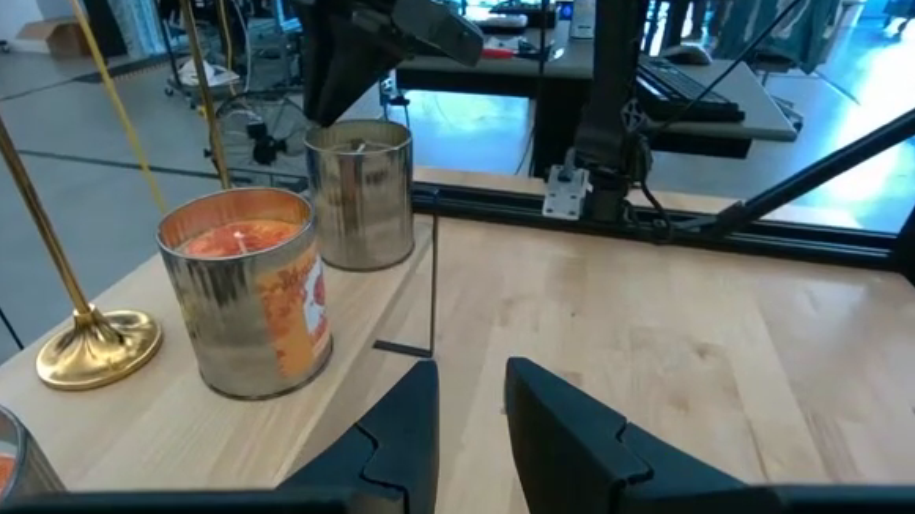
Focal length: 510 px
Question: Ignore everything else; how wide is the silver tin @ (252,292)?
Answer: ~7 cm

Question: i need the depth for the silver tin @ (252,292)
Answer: ~23 cm

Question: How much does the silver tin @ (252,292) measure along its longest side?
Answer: ~11 cm

